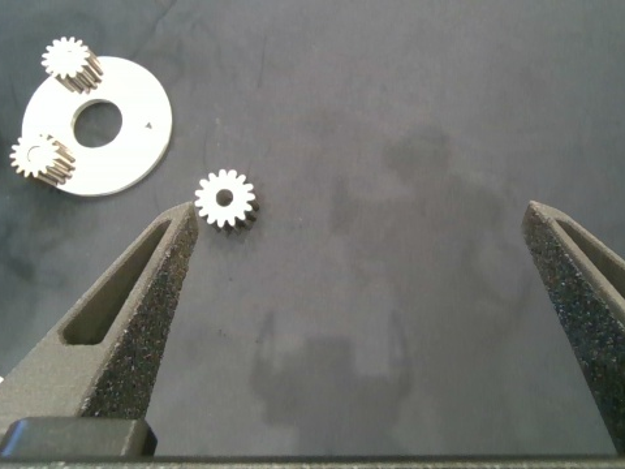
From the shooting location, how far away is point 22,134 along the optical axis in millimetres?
395

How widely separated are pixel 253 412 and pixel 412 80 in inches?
13.11

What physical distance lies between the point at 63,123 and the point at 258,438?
0.333m

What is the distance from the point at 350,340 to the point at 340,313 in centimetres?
2.4

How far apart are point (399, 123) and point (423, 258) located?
5.10 inches

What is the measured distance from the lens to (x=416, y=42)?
1.350ft

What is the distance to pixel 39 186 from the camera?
0.393 meters

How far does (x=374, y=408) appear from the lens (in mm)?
346

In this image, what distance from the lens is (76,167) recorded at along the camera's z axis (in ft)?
1.267

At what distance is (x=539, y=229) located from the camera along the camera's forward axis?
11.4 centimetres

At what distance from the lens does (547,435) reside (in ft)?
1.105

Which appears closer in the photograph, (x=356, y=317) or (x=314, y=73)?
(x=356, y=317)

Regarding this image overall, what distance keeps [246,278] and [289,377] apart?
0.300ft

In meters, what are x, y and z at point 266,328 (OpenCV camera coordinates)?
(-0.039, 0.081, 0.362)

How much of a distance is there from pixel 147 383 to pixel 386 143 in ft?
1.109

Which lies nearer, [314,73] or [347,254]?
[347,254]

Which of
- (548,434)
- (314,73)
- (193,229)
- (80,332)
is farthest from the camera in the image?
(314,73)

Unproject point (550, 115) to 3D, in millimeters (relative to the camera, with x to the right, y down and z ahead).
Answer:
(224, -113, 392)

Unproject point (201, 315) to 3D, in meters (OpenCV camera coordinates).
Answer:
(-0.096, 0.070, 0.365)

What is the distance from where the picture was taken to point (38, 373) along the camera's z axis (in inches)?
2.83

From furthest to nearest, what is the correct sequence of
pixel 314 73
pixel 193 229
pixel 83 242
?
pixel 314 73 > pixel 83 242 > pixel 193 229

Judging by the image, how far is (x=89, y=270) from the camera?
376 millimetres

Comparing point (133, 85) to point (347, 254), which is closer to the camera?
point (347, 254)
